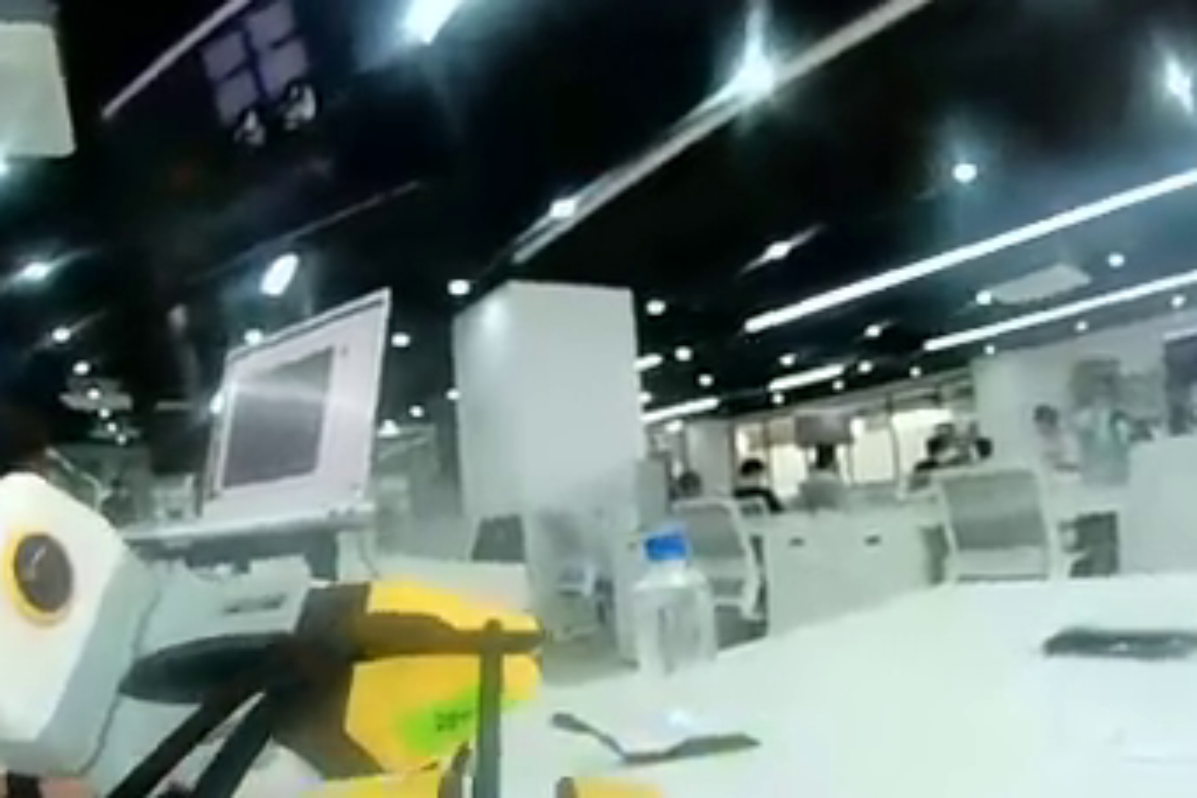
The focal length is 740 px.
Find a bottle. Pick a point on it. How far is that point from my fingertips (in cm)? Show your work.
Where the fingertips would meet: at (596, 717), depth ≈ 12.8 cm
Bottle: at (677, 621), depth ≈ 53.2 cm
Forward = object depth - fingertip depth = 53.2 - 12.8 = 40.4 cm
Right of the fingertips ≈ 9.5 cm
Down from the fingertips ≈ 9.8 cm
Distance = √(forward² + right² + down²) = √(40.4² + 9.5² + 9.8²) = 42.6 cm
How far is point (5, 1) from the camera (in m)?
1.748
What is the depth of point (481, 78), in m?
3.200
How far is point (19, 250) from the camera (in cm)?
366.4
